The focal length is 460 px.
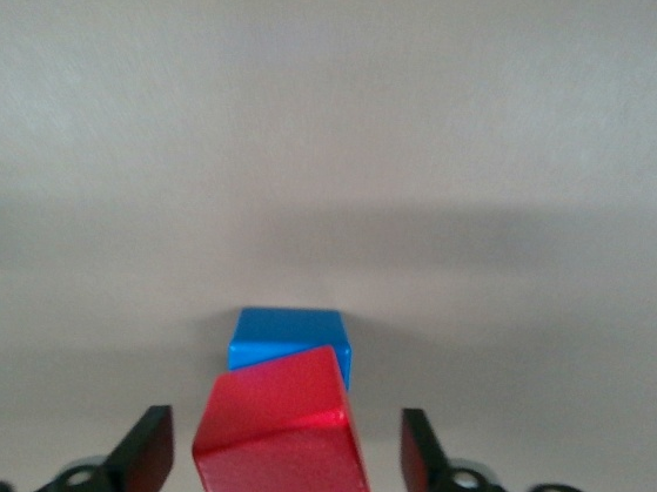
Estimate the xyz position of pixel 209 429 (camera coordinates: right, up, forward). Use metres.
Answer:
(-0.039, -0.060, 0.145)

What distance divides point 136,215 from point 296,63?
4.06 inches

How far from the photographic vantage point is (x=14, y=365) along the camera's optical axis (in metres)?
0.224

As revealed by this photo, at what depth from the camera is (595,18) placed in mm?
215

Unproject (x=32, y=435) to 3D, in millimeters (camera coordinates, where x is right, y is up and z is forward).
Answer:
(-156, -100, 232)

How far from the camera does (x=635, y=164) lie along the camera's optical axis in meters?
0.230

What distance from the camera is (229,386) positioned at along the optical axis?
0.170m

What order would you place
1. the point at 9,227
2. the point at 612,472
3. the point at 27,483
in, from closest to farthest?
the point at 9,227
the point at 27,483
the point at 612,472

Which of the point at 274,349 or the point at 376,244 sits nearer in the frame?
the point at 274,349

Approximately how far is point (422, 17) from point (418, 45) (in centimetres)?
1.2

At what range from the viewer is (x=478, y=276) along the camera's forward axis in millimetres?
235

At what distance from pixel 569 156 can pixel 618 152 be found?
26mm

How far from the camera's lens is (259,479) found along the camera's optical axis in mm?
137

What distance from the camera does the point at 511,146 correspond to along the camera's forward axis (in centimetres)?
22.4

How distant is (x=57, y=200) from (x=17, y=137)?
0.105 feet

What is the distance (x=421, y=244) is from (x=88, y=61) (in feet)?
0.577

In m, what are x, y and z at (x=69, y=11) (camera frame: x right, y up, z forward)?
(-0.113, 0.102, 0.198)

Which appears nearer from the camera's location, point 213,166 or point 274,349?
point 274,349

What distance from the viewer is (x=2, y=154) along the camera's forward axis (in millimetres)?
206

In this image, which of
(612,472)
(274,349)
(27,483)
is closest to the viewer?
(274,349)

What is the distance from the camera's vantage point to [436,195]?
22.5cm

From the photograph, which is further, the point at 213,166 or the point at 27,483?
the point at 27,483

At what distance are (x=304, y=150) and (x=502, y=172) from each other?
97mm
